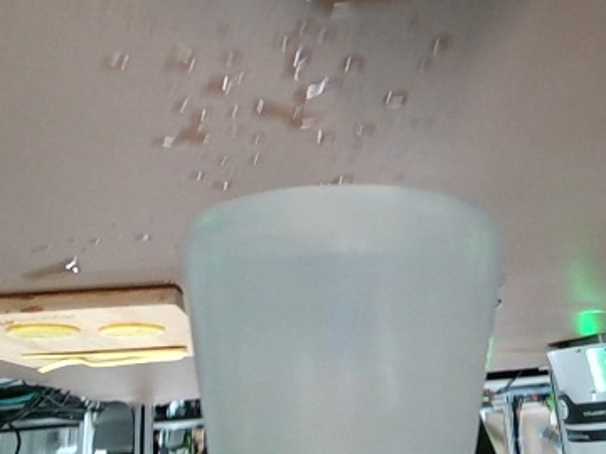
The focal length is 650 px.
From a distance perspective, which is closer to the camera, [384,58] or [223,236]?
[223,236]

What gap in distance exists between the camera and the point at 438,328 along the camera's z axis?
0.114m

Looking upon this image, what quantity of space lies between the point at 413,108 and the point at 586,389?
107.2cm

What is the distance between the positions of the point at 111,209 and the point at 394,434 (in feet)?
0.985

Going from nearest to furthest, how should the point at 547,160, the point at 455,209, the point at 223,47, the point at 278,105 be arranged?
the point at 455,209 → the point at 223,47 → the point at 278,105 → the point at 547,160

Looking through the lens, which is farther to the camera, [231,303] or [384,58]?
[384,58]

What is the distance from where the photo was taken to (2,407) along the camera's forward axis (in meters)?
1.342

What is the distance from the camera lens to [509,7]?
0.206 meters

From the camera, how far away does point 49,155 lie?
0.311 meters

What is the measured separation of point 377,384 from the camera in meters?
0.110

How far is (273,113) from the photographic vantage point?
276 millimetres

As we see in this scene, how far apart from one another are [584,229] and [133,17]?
37.9 cm

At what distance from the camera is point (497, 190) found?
38.0 cm

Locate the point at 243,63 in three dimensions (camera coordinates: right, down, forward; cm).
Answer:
(-2.1, -5.9, 23.7)

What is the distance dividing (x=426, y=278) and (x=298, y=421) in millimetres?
32

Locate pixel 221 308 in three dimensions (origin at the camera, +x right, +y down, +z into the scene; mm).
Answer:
(-14, 15, 124)

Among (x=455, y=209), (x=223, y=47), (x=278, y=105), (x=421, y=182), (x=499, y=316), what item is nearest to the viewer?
(x=455, y=209)

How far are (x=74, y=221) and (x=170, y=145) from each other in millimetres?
124

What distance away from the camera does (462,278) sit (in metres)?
0.117

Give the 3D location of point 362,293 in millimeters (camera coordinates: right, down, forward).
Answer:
(10, 11, 110)

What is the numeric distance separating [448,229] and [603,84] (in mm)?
183

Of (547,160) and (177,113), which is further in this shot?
(547,160)

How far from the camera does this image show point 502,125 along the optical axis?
0.292 m
